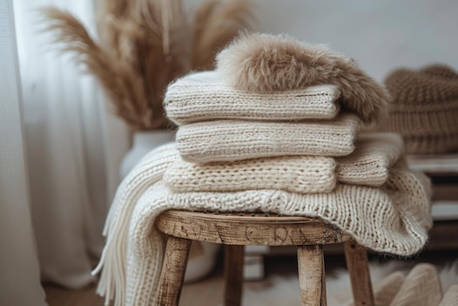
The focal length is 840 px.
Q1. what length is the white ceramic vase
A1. around 0.38 meters

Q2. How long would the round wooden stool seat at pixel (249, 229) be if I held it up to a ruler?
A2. around 0.27 meters

